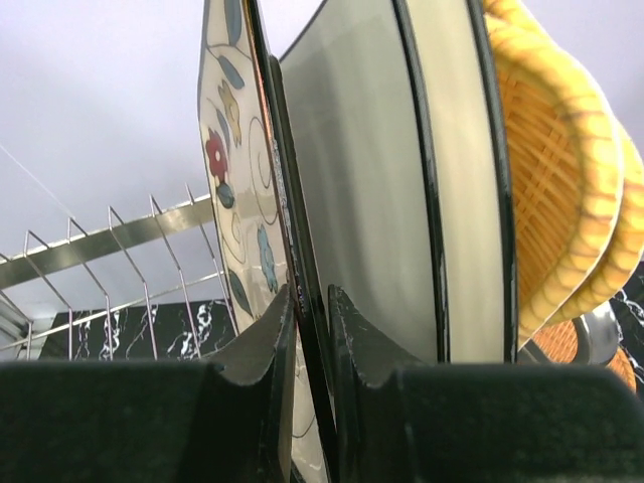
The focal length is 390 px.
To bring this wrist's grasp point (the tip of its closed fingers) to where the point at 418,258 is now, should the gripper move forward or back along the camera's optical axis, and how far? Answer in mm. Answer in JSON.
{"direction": "back", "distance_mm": 18}

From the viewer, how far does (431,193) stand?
12.4cm

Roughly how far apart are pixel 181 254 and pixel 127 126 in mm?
230

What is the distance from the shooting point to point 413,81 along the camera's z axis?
12.0cm

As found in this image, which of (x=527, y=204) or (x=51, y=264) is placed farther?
(x=51, y=264)

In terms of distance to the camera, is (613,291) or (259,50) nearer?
(259,50)

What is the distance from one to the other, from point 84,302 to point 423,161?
73.4 cm

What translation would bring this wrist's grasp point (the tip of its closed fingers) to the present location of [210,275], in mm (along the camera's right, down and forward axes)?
(-183, 30, 496)

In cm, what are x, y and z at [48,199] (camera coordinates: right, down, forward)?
(-34.7, -5.7, 49.1)

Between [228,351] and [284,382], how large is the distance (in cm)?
1.5

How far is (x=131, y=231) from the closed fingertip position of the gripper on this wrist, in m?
0.226

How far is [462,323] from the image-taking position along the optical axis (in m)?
0.122

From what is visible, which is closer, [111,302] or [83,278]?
[83,278]

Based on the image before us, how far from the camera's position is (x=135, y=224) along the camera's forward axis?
313 mm

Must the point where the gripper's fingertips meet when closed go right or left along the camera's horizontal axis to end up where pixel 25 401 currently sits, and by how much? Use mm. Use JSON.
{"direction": "left", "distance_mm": 22}

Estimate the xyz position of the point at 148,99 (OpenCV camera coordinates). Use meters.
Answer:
(-0.180, -0.150, 0.400)

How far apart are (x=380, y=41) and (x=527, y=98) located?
2.29 inches

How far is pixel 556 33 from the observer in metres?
0.383

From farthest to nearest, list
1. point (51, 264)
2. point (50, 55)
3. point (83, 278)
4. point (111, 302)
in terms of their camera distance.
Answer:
point (111, 302) > point (83, 278) > point (50, 55) > point (51, 264)

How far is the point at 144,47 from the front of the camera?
36.3 cm

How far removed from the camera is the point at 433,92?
4.81 inches

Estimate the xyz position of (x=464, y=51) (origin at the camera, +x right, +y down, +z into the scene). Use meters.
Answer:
(0.044, -0.061, 0.123)

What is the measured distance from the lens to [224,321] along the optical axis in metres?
0.672

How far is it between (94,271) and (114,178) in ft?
0.742

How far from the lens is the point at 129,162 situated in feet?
1.500

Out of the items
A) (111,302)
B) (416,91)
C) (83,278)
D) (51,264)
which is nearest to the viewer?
(416,91)
